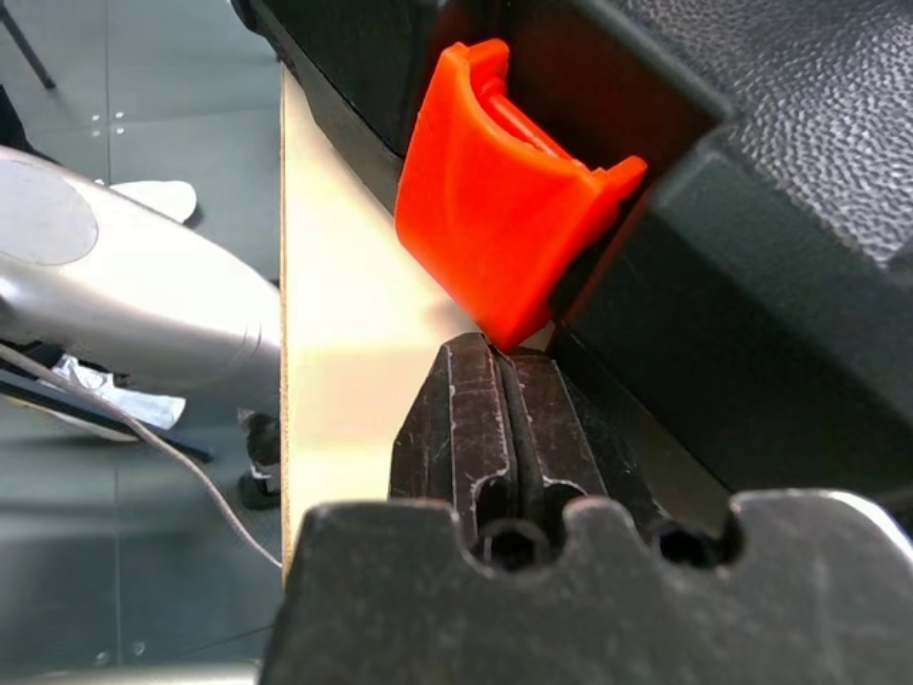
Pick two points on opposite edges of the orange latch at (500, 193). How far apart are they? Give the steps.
True size ≈ 3.0 cm
Edges: (416, 122), (575, 257)
Size in the image = √((575 - 416)² + (257 - 122)²) = 209 px
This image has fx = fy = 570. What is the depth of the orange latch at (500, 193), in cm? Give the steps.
Depth = focal length × true size / size in the image = 570 × 3.0 / 209 = 8.2 cm
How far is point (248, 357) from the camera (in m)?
0.363
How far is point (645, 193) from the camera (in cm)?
6.5
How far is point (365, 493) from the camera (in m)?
0.093
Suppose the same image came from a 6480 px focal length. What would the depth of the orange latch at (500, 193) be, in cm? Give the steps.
Depth = focal length × true size / size in the image = 6480 × 3.0 / 209 = 93.0 cm
